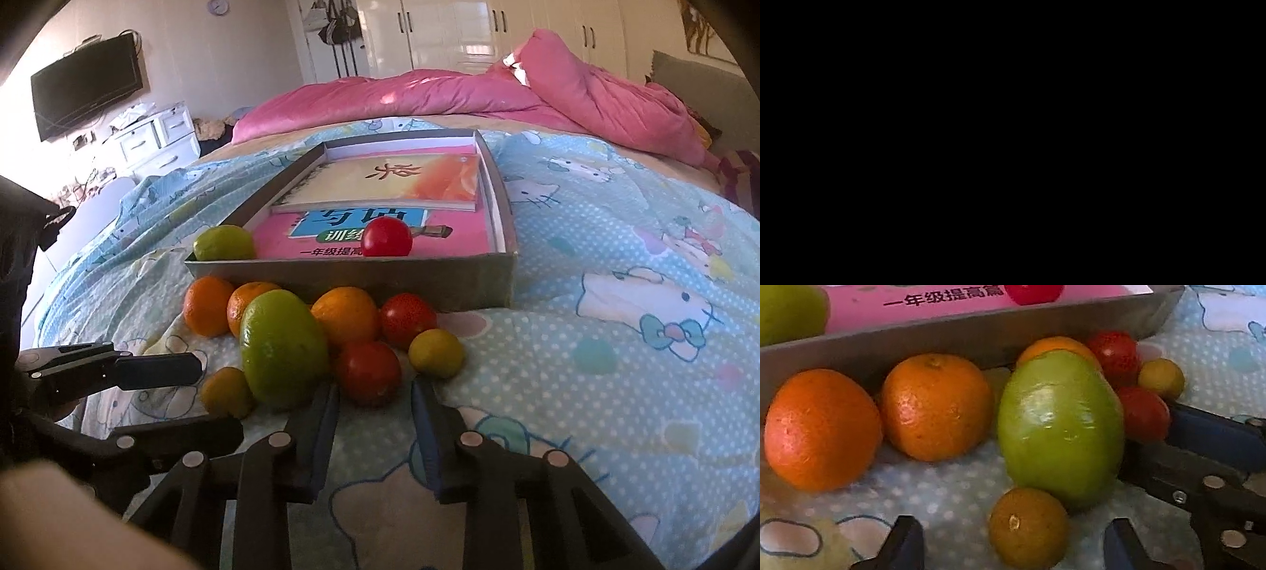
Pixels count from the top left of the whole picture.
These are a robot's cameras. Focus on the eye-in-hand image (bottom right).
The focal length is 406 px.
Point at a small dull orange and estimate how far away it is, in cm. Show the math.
Position in the image: (1028, 529)
Opposite edges: (988, 520), (1068, 540)
Span in the image = √((1068 - 988)² + (540 - 520)²) = 82 px
Real span ≈ 2.5 cm
Depth = focal length · real span / span in the image = 406 · 2.5 / 82 = 12.4 cm
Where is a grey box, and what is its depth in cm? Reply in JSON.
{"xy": [861, 353], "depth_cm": 13.1}
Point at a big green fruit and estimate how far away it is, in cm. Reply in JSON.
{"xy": [1060, 426], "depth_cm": 12.1}
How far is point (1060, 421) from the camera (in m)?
0.121
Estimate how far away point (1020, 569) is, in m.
0.116
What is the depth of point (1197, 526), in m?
0.110
